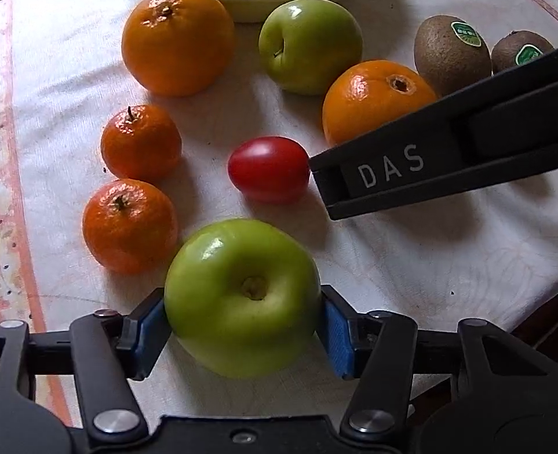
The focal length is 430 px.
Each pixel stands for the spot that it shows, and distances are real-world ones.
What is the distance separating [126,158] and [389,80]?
0.119 m

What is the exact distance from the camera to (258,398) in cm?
15.0

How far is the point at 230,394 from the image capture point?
0.149 meters

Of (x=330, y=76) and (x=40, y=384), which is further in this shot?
(x=330, y=76)

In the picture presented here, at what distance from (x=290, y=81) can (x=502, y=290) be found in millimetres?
142

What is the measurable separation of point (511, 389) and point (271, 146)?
0.138 m

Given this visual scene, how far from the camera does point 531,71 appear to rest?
66mm

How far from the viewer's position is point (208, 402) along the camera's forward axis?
14.7 centimetres

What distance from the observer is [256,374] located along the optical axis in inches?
4.93

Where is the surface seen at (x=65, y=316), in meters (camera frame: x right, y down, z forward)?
(-0.087, 0.038, 0.160)

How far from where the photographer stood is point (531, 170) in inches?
2.93

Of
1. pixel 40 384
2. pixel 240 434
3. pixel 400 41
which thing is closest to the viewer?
pixel 240 434

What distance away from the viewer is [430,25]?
221 millimetres

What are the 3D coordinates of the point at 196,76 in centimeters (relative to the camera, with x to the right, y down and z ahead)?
(-4.1, -7.5, 20.5)

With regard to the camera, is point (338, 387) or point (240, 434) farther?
point (338, 387)

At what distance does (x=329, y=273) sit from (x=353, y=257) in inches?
0.50

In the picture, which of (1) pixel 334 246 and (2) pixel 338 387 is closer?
(2) pixel 338 387

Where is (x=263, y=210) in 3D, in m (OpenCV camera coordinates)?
(-0.007, -0.007, 0.191)

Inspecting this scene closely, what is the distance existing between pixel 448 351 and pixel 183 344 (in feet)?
0.246

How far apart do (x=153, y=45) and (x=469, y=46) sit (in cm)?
16.9

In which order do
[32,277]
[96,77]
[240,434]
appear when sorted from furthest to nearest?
[96,77]
[32,277]
[240,434]

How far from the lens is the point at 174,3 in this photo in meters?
0.190

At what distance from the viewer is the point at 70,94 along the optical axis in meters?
0.224
